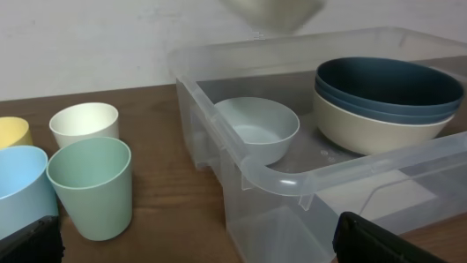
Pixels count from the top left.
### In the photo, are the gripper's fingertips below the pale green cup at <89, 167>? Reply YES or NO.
YES

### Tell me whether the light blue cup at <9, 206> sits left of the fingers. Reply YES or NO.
YES

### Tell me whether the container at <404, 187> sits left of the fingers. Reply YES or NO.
NO

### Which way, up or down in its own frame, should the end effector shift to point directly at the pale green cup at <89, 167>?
Down

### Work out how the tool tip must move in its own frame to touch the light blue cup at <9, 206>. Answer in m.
Left by 0.152 meters; down by 0.091 meters; forward by 0.113 meters

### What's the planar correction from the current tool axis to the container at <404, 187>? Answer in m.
Right by 0.164 meters; down by 0.065 meters

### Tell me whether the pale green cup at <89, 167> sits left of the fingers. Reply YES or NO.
YES

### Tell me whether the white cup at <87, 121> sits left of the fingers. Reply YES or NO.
YES

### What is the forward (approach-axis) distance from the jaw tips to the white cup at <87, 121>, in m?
Approx. 0.260 meters

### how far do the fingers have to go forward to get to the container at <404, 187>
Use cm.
Approx. 10.5 centimeters

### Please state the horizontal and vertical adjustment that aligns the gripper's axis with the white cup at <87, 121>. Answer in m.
Left by 0.133 meters; down by 0.081 meters

